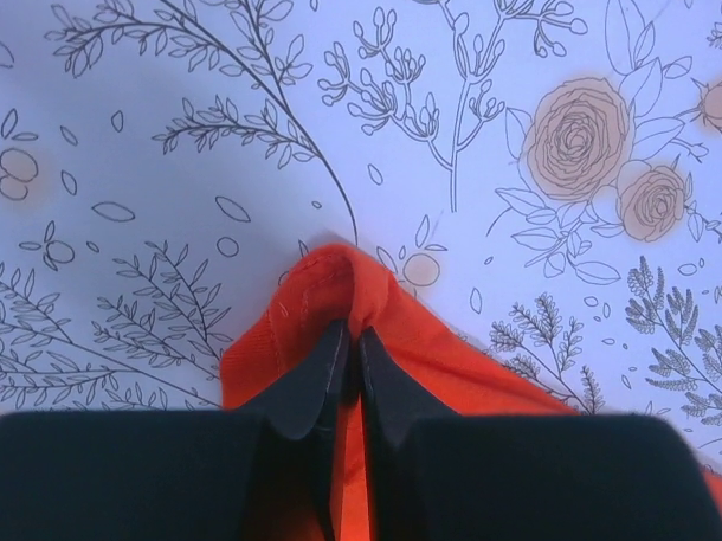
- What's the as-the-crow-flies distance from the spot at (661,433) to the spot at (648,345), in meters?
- ~0.181 m
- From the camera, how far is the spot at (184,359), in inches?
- Looks like 5.7 in.
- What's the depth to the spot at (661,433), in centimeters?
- The camera is 3.2 cm from the spot at (661,433).
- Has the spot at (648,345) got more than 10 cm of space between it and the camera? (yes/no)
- Yes.
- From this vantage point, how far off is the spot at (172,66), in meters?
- Around 0.118 m.
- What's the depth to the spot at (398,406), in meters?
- 0.081 m, roughly.
